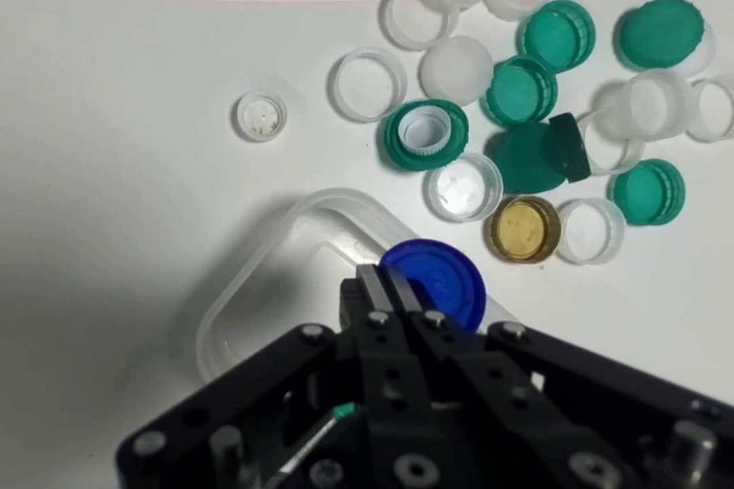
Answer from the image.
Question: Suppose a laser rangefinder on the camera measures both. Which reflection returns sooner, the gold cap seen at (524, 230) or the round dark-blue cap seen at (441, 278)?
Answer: the round dark-blue cap

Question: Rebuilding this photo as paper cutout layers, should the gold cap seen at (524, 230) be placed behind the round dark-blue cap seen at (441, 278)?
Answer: yes

